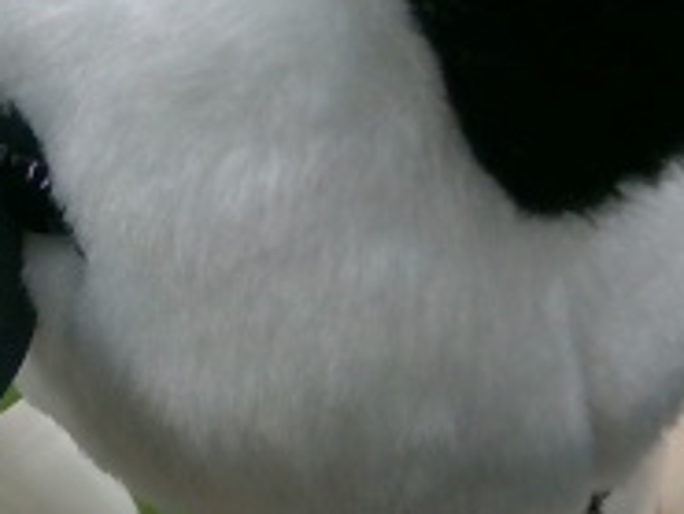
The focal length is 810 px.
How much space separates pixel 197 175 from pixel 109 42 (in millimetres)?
16

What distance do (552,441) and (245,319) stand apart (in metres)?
0.04

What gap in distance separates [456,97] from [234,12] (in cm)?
2.2

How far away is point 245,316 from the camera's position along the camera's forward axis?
77 millimetres

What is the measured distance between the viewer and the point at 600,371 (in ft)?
0.28

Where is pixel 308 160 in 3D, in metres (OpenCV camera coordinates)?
(-0.003, -0.009, 0.078)

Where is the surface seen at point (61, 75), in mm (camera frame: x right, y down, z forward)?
(-30, -19, 83)

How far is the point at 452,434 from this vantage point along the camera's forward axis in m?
0.09

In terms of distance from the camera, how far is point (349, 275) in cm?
8.0

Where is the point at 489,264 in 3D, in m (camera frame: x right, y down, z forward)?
(0.014, 0.001, 0.080)

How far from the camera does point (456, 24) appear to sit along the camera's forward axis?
71 mm

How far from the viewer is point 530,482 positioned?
8.8cm

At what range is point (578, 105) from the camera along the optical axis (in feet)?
0.24

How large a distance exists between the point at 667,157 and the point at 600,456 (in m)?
0.03

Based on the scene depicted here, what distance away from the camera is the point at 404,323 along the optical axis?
0.266ft

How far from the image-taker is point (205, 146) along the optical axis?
0.08 meters
